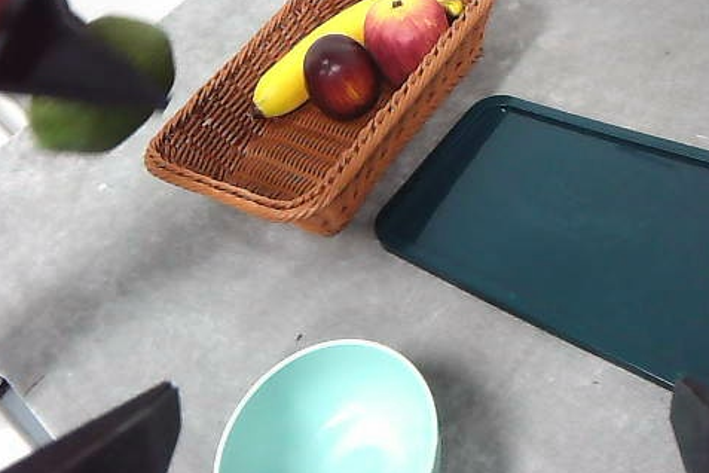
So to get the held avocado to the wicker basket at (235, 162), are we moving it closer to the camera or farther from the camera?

Farther

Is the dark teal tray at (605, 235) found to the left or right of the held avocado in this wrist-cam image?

Right

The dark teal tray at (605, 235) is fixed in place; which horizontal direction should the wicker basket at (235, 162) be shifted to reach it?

Right

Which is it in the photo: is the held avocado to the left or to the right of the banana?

Left

